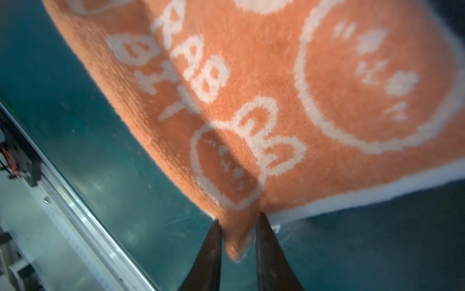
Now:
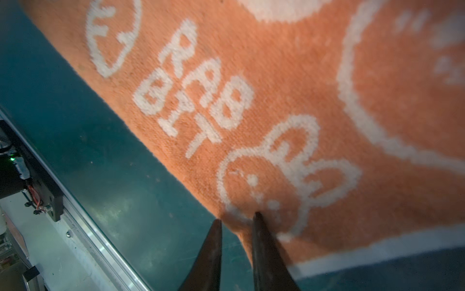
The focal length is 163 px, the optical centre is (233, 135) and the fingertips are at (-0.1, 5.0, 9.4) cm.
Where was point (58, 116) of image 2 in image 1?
[39, 80]
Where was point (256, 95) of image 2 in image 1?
[231, 75]
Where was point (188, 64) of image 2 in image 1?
[176, 38]
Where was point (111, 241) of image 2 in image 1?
[93, 212]
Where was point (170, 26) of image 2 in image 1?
[163, 0]
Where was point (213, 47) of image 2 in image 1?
[198, 25]
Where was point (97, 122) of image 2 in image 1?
[81, 90]
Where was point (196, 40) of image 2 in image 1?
[184, 16]
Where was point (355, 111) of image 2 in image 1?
[305, 98]
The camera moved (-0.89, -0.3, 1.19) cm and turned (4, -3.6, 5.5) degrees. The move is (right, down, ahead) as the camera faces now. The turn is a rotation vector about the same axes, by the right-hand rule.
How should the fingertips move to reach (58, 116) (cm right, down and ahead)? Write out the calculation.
Match in image 1: (39, 80)
Lens distortion: small
Without the rotation = (39, 80) rotated by (-4, 3.6, -5.5) degrees = (61, 112)
Parallax in y = 112 - 116 = -4 px, too small to triangulate
Depth ≈ 18.9 cm
Right of the camera = (x - centre x) * depth / focal length = (58 - 233) * 18.9 / 163 = -20.3 cm
Down from the camera = (y - centre y) * depth / focal length = (116 - 135) * 18.9 / 163 = -2.2 cm
From the fingertips = (right, down, depth) - fingertips = (-20.3, -2.2, 18.9) - (-0.1, 5.0, 9.4) = (-20.2, -7.2, 9.5) cm
Between the fingers? no
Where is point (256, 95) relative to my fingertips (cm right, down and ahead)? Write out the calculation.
Match in image 1: (231, 75)
Lens distortion: small
Without the rotation = (231, 75) rotated by (-4, 3.6, -5.5) degrees = (236, 88)
Parallax in x = 236 - 256 = -20 px
Pixels from centre = 236 - 233 = 3 px
Depth = (focal length * move right - pixels from centre * move ahead) / parallax = (163 * (-0.89) - 3 * 1.19) / (-20) = (-145.07 - 3.57) / (-20) = -148.64 / (-20) = 7.4 cm
Right of the camera = (x - centre x) * depth / focal length = (256 - 233) * 7.4 / 163 = 1.0 cm
Down from the camera = (y - centre y) * depth / focal length = (95 - 135) * 7.4 / 163 = -1.8 cm
From the fingertips = (right, down, depth) - fingertips = (1.0, -1.8, 7.4) - (-0.1, 5.0, 9.4) = (1.1, -6.8, -2.0) cm
Between the fingers? no
